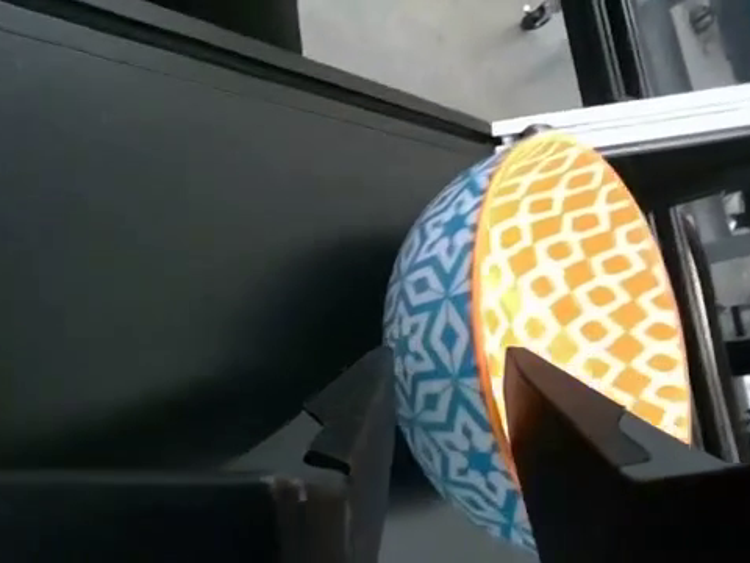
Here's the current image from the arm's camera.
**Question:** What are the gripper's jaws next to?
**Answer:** A patterned bowl

**Question:** how far is the small patterned bowl at (546, 329) off the gripper centerline, left or right? In cm, please.
**Answer:** right by 4.7

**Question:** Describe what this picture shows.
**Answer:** A bowl with a blue and white pattern outside and an orange and white pattern inside is tipped on its side by the dark gripper jaws, beside a large dark panel.

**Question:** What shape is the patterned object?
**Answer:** It is rounded and hollow, like a bowl.

**Question:** how far forward must the claw go to be level with the small patterned bowl at (546, 329)
In cm, please.
**Answer:** 7.5

